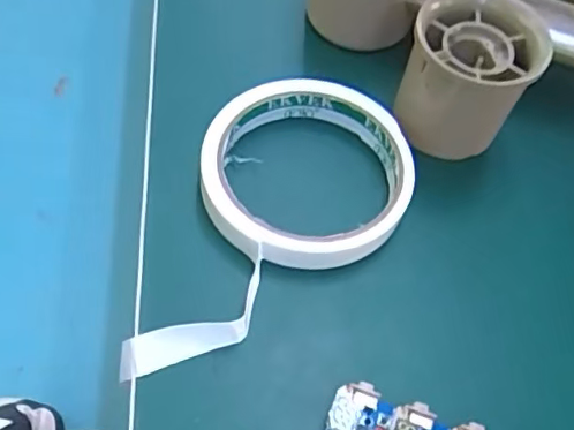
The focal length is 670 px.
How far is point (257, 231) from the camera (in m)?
0.276
